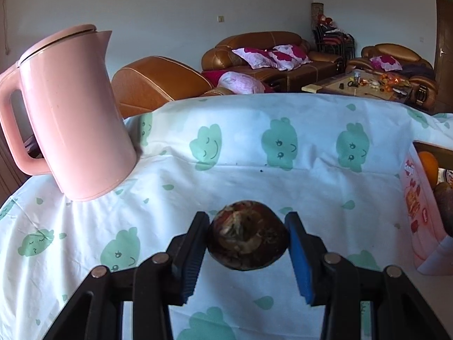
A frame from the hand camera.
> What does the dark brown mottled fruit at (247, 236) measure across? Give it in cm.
3.7 centimeters
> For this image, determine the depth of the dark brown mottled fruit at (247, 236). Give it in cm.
9.5 centimeters
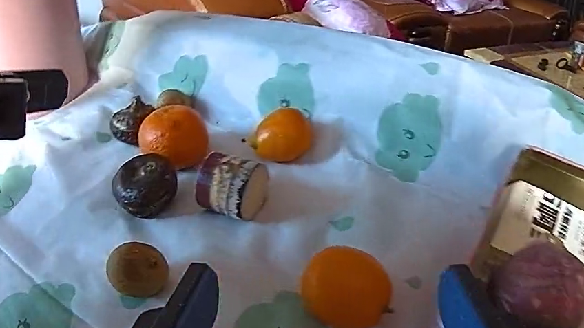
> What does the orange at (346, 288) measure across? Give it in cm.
3.9 centimeters
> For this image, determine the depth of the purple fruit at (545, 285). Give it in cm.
14.6 centimeters
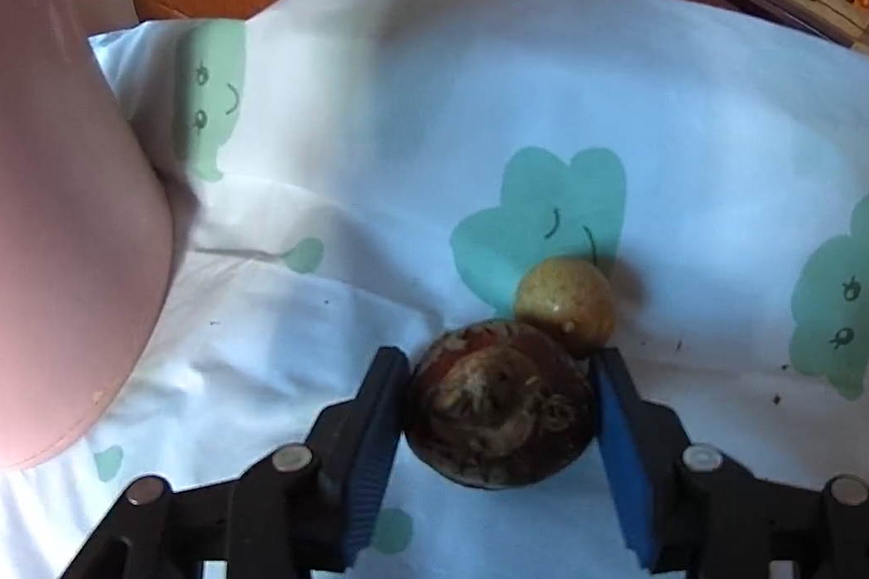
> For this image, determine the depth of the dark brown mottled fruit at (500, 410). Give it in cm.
9.6 centimeters
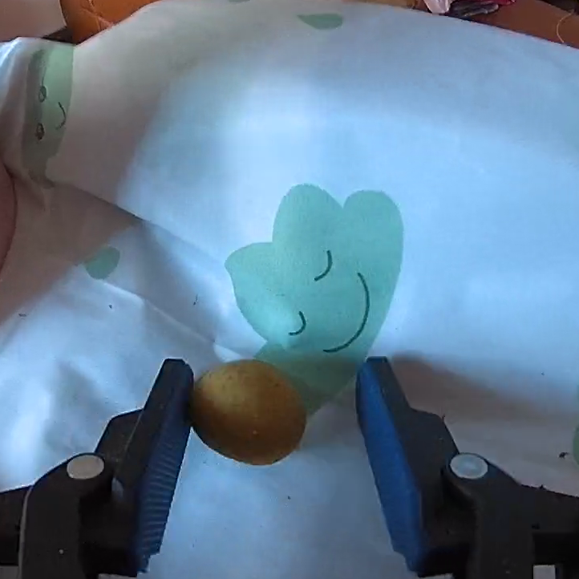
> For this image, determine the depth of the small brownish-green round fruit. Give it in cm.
10.5 centimeters
